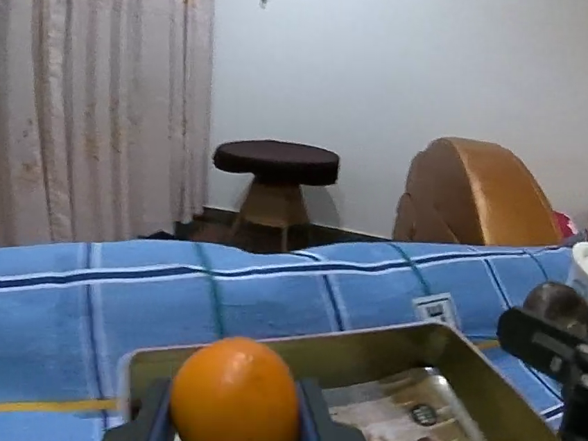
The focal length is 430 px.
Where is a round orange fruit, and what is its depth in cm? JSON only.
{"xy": [236, 410], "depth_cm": 9.5}
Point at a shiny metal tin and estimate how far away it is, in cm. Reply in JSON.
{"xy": [509, 407], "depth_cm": 18.8}
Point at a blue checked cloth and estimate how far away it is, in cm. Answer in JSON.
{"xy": [3, 324], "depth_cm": 23.4}
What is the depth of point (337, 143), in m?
2.262
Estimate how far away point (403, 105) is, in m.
2.047
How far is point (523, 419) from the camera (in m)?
0.177
